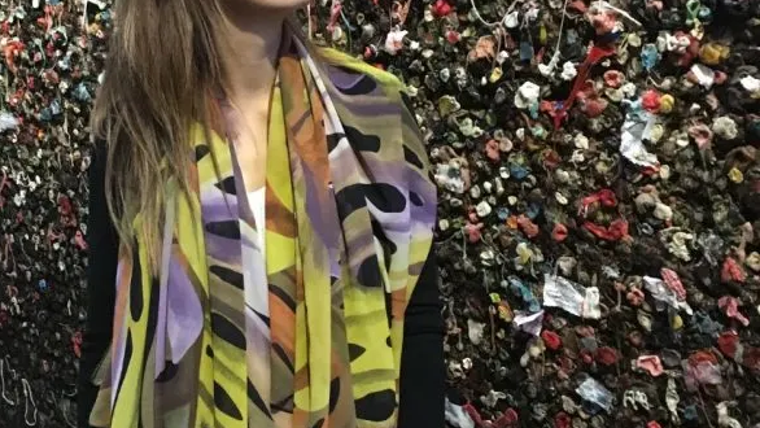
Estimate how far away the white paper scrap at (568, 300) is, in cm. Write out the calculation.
Opposite edges: (542, 289), (600, 306)
Physical size: about 10.4 cm
Size in pixels = sqrt((600 - 542)^2 + (306 - 289)^2) = 60 px
Focal length: about 1010 px
Depth = focal length * physical size / size in pixels = 1010 * 10.4 / 60 = 175.1 cm
